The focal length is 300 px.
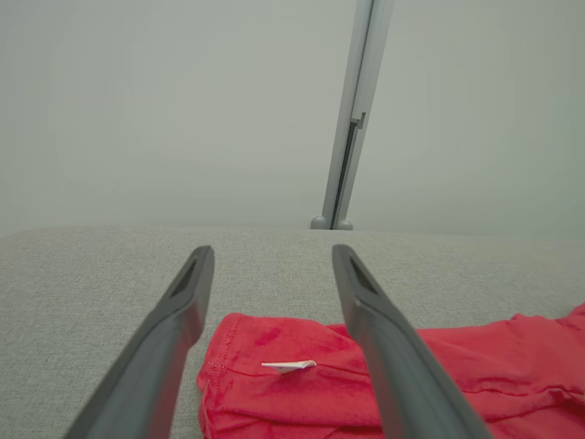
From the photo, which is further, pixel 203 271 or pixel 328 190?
pixel 328 190

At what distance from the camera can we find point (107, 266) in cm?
32.2

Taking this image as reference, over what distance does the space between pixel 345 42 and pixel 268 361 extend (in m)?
0.64

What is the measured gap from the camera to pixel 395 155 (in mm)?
724

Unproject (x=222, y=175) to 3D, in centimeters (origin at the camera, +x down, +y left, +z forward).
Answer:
(-10.7, 16.8, 72.0)

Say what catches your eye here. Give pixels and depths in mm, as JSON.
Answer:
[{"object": "garment", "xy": [496, 363], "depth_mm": 213}, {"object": "tag", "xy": [290, 366], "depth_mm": 187}]

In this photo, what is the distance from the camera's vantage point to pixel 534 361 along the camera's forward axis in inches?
8.55

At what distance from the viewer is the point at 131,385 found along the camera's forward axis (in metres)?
0.06

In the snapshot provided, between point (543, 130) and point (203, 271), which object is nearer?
point (203, 271)

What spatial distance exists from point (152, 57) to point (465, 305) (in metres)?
0.69

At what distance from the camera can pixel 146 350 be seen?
63mm

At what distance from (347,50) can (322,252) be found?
46.6 centimetres

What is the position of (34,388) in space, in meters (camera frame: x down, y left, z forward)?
(0.118, 0.181, 0.189)

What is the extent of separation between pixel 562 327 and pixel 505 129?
0.62 m

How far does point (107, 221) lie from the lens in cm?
73.8

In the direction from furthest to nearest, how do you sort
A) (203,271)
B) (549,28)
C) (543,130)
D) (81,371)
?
(543,130)
(549,28)
(81,371)
(203,271)

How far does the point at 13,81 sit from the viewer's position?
579 millimetres

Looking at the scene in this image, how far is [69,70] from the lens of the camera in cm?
58.6
